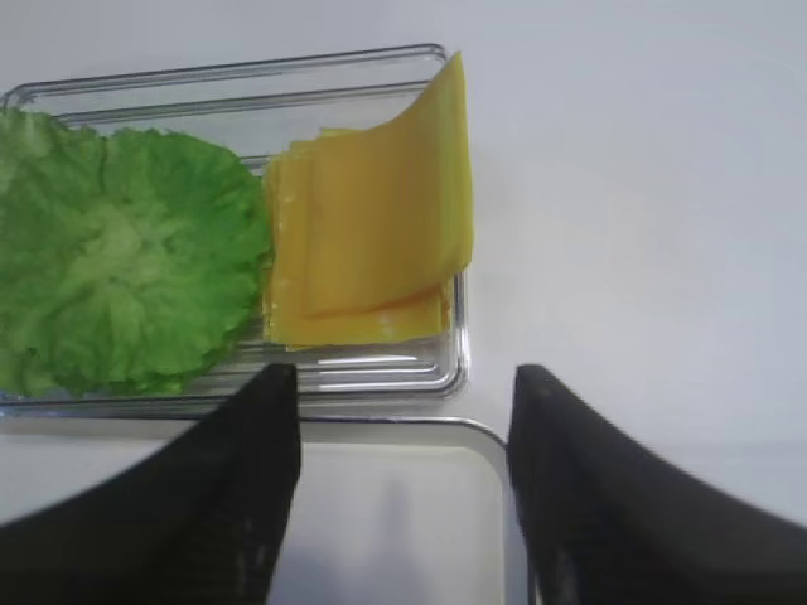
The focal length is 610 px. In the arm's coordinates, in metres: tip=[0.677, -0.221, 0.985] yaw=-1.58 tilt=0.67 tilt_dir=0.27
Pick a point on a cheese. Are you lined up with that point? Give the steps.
Cheese: pixel (366, 241)
Spot straight below the gripper: (476, 428)
Offset right in the picture ≈ -0.040 m
Offset up in the picture ≈ 0.075 m
Picture right, in the arm's axes = (cos(yaw), sin(yaw)) = (cos(-1.58), sin(-1.58)) = (-0.009, -1.000)
Picture up, in the arm's axes = (-sin(yaw), cos(yaw)) = (1.000, -0.009)
Move = offset right · picture right + offset up · picture up = -0.040 · (-0.009, -1.000) + 0.075 · (1.000, -0.009) = (0.075, 0.039) m
Goal = tip + move = (0.677, -0.221) + (0.075, 0.039) = (0.752, -0.182) m
Distance to move = √(0.075² + 0.039²) = 0.085 m
Lined up (within 0.02 m)? 0.085 ≥ 0.02, so no
